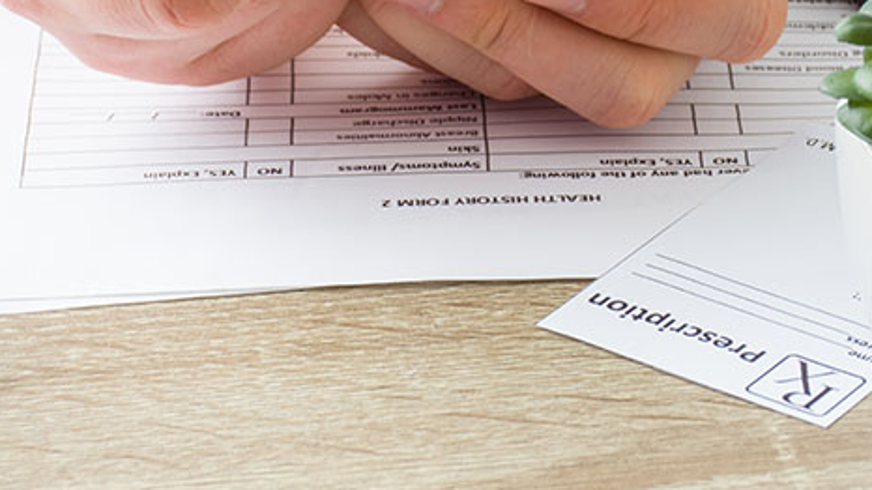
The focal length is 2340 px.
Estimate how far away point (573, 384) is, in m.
0.481
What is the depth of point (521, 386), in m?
0.481
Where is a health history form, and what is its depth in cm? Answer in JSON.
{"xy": [350, 163], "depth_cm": 55.4}
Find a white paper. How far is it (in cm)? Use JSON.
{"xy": [747, 292], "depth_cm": 50.6}
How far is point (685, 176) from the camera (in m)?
0.547
